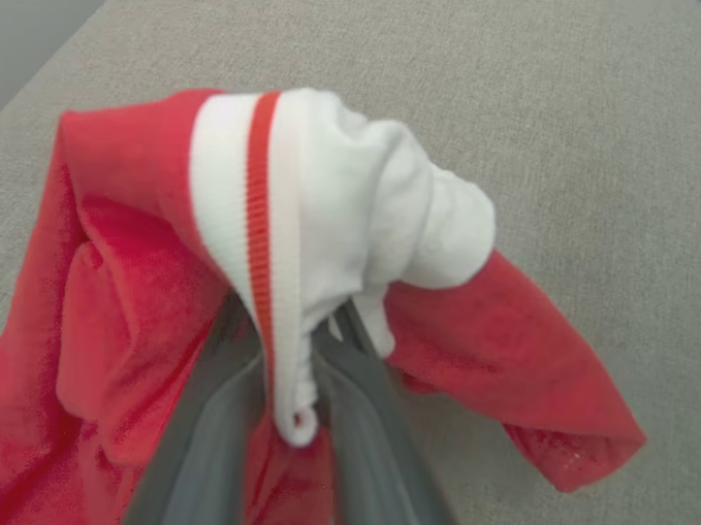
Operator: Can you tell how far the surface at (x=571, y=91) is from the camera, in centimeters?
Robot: 34.6 cm
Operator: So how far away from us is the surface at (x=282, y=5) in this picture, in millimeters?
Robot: 368 mm
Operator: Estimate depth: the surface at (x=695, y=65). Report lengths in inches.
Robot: 14.8 in
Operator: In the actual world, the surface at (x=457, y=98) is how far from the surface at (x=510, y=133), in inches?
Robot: 1.6 in
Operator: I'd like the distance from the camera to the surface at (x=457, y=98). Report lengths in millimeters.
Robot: 330 mm
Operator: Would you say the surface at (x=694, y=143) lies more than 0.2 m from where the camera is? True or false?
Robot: True
